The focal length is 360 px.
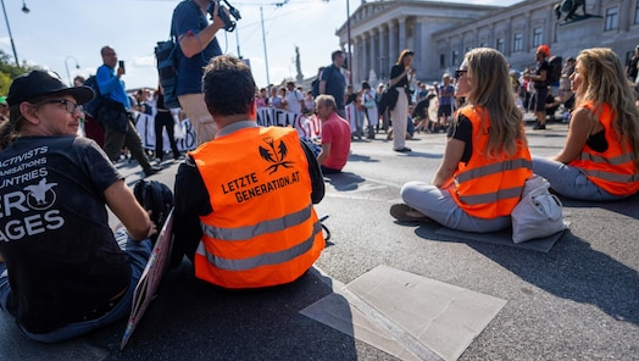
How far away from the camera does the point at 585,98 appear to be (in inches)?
121

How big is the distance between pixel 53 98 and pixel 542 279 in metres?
2.73

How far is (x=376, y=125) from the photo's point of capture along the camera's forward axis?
51.9ft

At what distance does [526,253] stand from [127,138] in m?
6.16

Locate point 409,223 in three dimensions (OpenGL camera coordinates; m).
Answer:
(0.80, -0.38, -3.16)

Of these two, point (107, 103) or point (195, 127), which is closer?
point (195, 127)

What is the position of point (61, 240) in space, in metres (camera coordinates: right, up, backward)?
(-1.11, -0.26, -1.61)

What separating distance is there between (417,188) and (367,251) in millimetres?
776

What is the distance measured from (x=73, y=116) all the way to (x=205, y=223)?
86cm

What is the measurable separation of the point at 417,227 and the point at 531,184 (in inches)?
37.0

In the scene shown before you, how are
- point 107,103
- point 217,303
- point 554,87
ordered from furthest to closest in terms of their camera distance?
1. point 554,87
2. point 107,103
3. point 217,303

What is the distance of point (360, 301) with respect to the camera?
77.2 inches

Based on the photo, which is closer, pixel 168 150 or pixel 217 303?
pixel 217 303

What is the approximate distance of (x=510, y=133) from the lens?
2454mm

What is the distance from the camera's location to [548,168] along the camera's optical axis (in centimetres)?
344

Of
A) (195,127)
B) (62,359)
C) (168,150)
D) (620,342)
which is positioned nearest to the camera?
(620,342)

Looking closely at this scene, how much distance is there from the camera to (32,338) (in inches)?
72.4

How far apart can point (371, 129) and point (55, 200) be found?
11.5m

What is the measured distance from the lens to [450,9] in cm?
5839

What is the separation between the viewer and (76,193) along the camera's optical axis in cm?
162

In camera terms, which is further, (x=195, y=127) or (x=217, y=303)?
(x=195, y=127)

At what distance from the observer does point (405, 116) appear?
305 inches

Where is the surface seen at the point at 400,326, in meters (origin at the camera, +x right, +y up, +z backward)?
(0.39, -0.69, -1.71)
